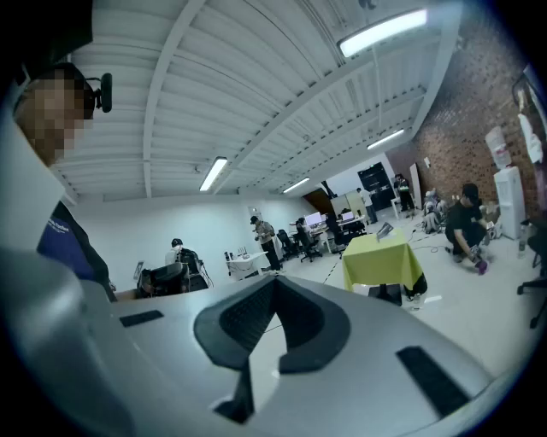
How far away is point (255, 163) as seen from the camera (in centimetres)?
735.1

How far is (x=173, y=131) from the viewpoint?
3.349 metres

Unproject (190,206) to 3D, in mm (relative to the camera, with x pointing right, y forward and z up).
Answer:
(-5157, 7320, 735)

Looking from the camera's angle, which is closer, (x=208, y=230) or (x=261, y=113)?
(x=261, y=113)

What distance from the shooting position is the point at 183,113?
2.923m

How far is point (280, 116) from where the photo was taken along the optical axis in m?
4.098

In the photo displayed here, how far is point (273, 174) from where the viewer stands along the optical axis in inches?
357.40

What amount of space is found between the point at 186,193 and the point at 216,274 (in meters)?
5.417

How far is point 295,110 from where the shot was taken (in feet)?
12.240

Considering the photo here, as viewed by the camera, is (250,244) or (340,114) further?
(250,244)

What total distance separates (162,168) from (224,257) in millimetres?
5993

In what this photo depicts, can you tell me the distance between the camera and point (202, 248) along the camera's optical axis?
23.208 ft

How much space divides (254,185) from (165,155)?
6852 millimetres

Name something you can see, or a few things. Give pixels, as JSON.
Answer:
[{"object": "table", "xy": [381, 263]}, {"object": "book", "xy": [381, 230]}]

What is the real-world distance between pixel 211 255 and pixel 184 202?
3.700 m

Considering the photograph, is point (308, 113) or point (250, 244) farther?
point (250, 244)

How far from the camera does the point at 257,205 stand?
10479 millimetres

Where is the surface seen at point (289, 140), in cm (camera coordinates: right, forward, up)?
(83.7, 604.2, 401.1)
